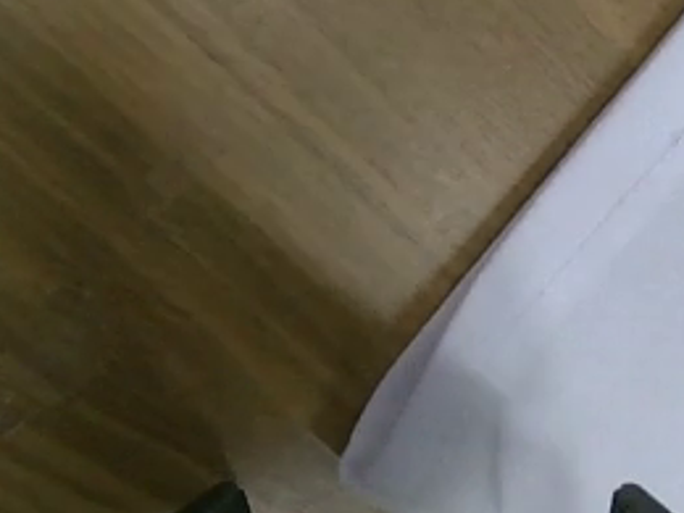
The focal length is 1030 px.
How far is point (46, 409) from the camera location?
145 mm

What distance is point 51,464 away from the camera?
0.15 meters

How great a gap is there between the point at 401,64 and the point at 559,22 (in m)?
0.03

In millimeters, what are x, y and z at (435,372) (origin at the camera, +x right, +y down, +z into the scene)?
(15, 18, 159)

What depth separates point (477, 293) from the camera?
0.516ft

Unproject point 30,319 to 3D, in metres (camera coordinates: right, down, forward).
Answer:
(-0.041, 0.009, 0.142)

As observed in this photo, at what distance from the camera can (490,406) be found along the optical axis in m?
0.16

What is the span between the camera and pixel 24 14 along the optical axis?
135mm

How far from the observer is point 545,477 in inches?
6.59

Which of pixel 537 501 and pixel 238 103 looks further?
pixel 537 501

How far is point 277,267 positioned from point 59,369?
0.03m

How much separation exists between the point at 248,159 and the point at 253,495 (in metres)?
0.05

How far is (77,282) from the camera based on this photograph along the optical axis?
143 mm

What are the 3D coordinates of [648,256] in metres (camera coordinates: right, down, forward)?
(0.050, 0.000, 0.163)

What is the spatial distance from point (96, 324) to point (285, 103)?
0.130 ft

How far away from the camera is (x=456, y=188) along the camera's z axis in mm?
153

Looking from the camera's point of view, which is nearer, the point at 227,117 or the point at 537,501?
the point at 227,117

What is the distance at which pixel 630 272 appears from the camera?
6.42 inches
